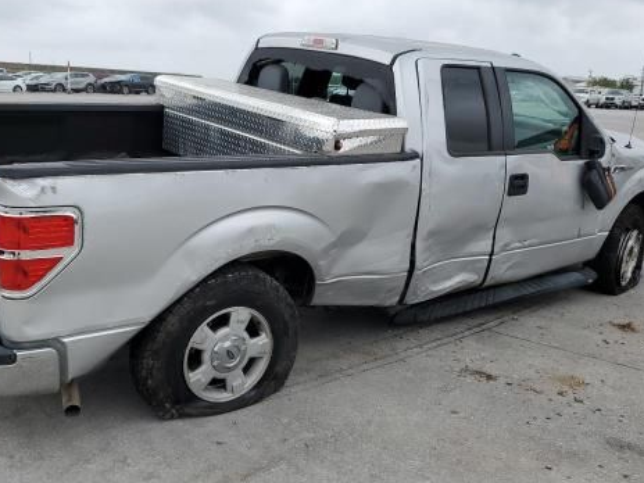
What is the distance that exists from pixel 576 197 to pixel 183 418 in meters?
3.06

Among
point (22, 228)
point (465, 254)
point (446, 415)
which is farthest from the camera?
point (465, 254)

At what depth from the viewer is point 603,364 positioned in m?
4.49

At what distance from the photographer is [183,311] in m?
3.14

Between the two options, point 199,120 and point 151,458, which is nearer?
point 151,458

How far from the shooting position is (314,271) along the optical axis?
369cm

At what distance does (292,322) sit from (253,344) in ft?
0.72

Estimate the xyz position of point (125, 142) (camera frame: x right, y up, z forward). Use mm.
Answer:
(-1330, 673, 4963)

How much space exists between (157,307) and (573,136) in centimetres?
321

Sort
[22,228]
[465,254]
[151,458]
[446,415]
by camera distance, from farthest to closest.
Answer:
[465,254] → [446,415] → [151,458] → [22,228]

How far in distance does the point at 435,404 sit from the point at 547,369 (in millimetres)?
923

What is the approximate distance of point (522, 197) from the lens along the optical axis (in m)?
4.60

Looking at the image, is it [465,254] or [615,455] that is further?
[465,254]

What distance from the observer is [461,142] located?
418 cm

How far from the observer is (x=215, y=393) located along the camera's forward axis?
3455mm

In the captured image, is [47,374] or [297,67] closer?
[47,374]

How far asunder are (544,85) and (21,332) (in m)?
3.59

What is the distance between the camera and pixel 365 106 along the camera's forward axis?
4.23 meters

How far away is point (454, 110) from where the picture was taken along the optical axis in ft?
13.7

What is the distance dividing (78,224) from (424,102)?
2075mm

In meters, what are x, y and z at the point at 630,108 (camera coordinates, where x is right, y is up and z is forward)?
(21.20, 9.12, 52.73)

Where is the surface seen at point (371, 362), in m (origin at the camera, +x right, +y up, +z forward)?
(0.28, -0.69, 4.24)

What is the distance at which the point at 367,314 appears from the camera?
503cm
